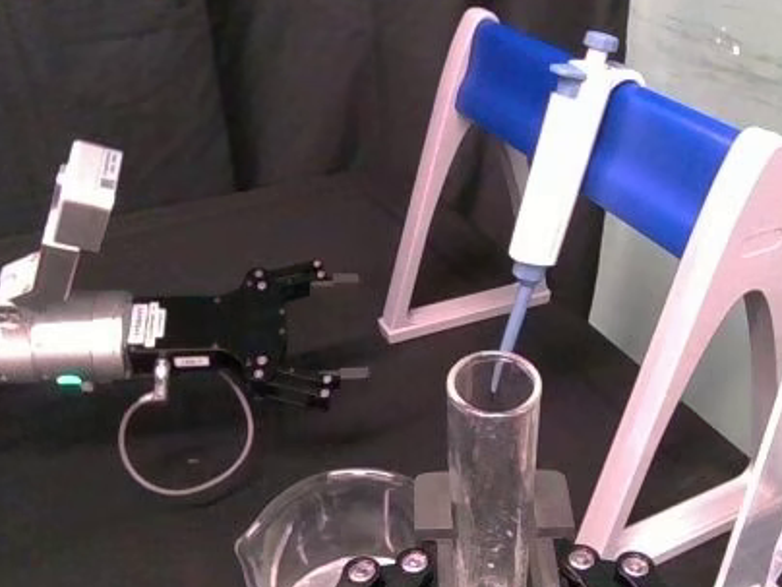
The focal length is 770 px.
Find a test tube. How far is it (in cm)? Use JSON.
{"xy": [492, 423], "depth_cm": 12.7}
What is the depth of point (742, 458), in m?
0.554
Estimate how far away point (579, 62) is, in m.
0.428
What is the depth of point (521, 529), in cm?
14.1
